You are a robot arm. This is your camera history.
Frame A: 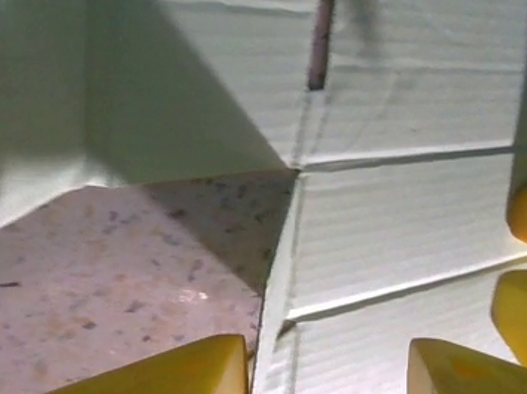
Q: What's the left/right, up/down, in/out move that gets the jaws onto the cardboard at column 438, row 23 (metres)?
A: Right: 0.026 meters / up: 0.039 meters / forward: 0.069 meters
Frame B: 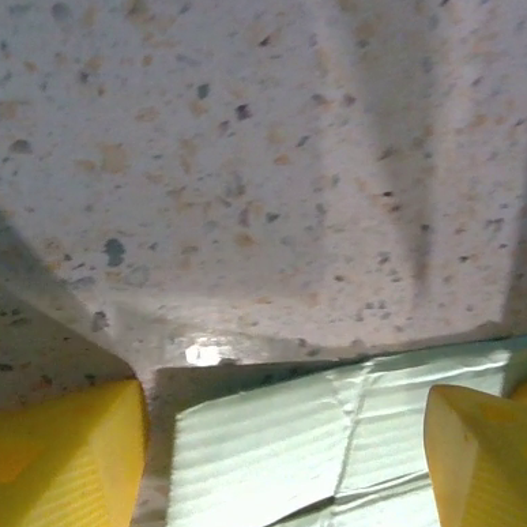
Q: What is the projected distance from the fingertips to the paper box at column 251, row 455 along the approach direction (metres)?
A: 0.007 meters
